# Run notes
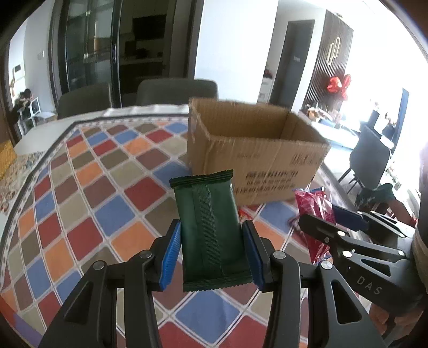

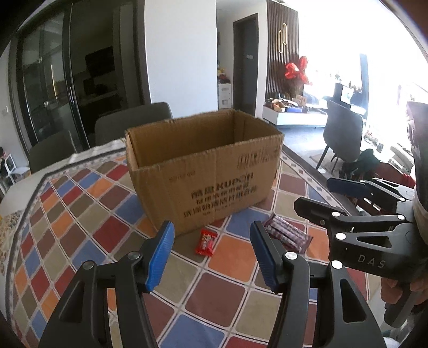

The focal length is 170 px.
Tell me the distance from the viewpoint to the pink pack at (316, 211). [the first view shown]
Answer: about 139mm
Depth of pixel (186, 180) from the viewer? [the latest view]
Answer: about 200mm
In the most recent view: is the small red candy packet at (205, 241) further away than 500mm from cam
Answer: nope
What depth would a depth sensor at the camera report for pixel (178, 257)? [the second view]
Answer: about 239mm
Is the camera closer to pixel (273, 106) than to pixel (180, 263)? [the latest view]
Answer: nope
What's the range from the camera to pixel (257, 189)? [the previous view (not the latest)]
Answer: about 267mm
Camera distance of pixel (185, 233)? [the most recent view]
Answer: about 275mm
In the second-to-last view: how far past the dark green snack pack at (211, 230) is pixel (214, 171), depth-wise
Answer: about 99mm
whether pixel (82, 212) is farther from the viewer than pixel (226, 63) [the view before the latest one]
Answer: nope
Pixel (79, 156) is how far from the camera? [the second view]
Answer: about 531mm
